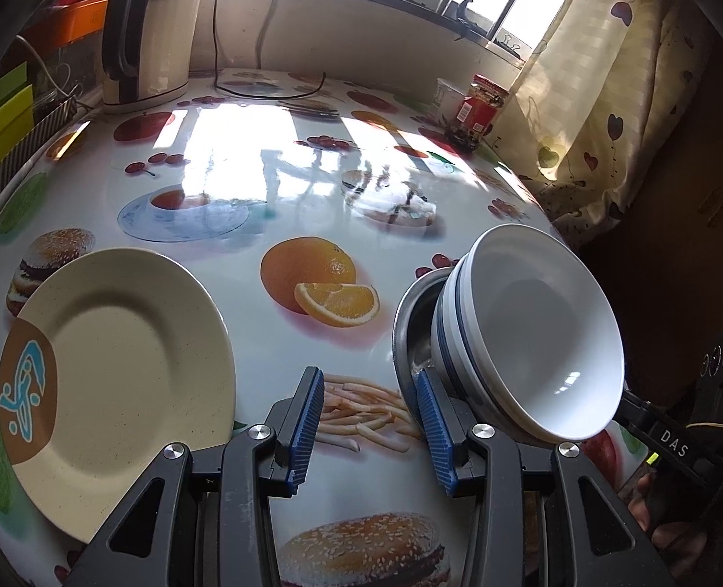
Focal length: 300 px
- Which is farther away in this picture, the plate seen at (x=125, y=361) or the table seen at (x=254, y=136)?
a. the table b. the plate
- a
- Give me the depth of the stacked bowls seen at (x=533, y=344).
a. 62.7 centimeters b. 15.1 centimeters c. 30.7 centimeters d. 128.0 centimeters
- b
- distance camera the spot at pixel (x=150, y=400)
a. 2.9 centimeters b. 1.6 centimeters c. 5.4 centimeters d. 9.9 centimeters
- d
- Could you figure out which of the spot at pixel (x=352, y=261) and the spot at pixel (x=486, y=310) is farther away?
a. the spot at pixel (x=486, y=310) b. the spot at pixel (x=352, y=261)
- b
